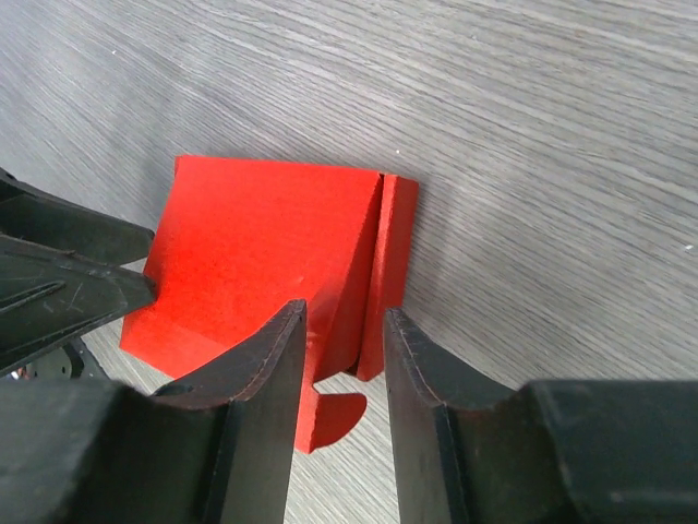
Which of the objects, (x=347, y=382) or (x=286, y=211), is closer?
(x=286, y=211)

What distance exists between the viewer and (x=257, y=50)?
0.22 metres

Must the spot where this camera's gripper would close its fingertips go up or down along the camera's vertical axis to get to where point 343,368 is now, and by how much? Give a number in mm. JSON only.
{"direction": "down", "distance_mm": 21}

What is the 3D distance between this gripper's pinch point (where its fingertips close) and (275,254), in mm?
40

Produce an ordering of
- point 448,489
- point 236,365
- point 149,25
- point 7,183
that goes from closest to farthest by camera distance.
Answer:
point 448,489
point 236,365
point 7,183
point 149,25

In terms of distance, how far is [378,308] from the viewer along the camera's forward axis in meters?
0.16

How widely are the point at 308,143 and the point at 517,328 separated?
0.12 metres

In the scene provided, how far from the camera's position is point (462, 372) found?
8.6 cm

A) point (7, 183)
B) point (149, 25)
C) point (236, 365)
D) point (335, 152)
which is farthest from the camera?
point (149, 25)

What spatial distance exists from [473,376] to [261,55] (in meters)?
0.20

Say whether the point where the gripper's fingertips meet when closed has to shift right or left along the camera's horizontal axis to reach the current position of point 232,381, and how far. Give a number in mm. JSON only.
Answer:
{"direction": "left", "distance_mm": 20}

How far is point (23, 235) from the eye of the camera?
0.23 meters

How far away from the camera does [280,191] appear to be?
176 millimetres

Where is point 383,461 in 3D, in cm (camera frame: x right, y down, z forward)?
(1.5, 9.0, 19.3)

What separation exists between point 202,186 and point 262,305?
0.235 ft

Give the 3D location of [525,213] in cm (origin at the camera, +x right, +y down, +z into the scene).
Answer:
(6.3, -1.7, 15.3)

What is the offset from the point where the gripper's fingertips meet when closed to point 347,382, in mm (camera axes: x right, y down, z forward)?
(1, 38, 49)

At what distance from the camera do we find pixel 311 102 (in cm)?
20.3

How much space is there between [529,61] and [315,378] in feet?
0.44

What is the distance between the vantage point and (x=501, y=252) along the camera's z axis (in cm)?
15.9

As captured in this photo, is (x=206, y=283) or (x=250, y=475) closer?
(x=250, y=475)

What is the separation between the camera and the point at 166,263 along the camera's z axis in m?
0.20

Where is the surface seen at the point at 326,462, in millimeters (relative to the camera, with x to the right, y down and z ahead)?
(-12, 99, 211)

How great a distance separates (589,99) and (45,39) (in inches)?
16.20

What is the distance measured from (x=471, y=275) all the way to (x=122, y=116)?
0.26 meters

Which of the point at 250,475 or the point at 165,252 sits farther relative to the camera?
the point at 165,252

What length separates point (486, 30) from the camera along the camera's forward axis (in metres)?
0.16
